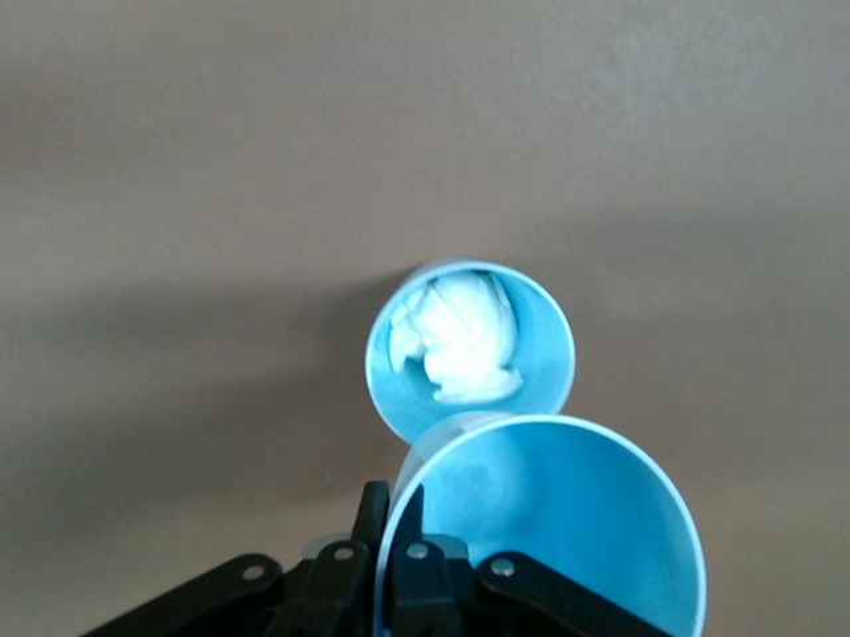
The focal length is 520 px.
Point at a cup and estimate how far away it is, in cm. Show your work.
Location: (412, 394)
Opposite edges: (365, 365), (568, 321)
Size in pixels = √((568 - 365)² + (365 - 321)²) = 208 px
Real size ≈ 9.7 cm
Depth = focal length · real size / size in pixels = 520 · 9.7 / 208 = 24.2 cm
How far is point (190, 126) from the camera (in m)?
0.24
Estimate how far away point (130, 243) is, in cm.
24.9
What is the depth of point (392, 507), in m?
0.14
